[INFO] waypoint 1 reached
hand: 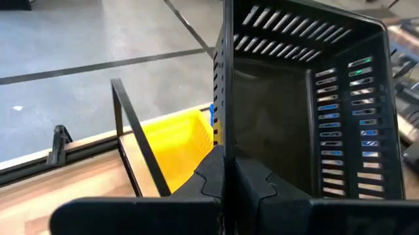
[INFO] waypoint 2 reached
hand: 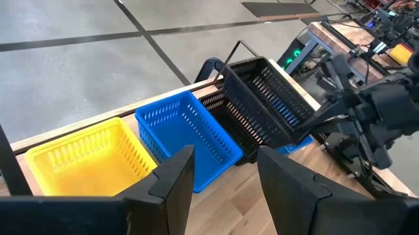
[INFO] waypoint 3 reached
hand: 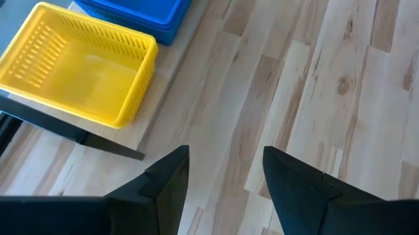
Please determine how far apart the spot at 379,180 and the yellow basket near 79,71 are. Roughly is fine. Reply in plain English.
The distance from the spot at 379,180 to the yellow basket near 79,71 is 49 cm.

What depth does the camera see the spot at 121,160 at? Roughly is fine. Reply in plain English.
The range from the camera to the spot at 121,160 is 33 cm.

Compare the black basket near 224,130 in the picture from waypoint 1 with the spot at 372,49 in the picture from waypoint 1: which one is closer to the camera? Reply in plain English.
Of the black basket near 224,130 in the picture from waypoint 1 and the spot at 372,49 in the picture from waypoint 1, the shallower in depth is the black basket near 224,130 in the picture from waypoint 1.

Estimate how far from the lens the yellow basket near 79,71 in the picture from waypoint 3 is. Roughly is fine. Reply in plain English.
The distance from the camera to the yellow basket near 79,71 in the picture from waypoint 3 is 31 cm.

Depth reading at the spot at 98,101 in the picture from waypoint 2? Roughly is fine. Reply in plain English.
The z-distance from the camera to the spot at 98,101 in the picture from waypoint 2 is 148 cm.

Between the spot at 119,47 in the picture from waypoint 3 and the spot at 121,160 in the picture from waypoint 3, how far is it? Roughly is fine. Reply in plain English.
The spot at 121,160 in the picture from waypoint 3 and the spot at 119,47 in the picture from waypoint 3 sit about 17 cm from each other.

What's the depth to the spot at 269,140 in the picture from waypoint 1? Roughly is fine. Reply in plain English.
The distance between the lens and the spot at 269,140 in the picture from waypoint 1 is 19 cm.

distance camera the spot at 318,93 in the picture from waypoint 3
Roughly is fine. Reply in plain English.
The spot at 318,93 in the picture from waypoint 3 has a depth from the camera of 37 cm.

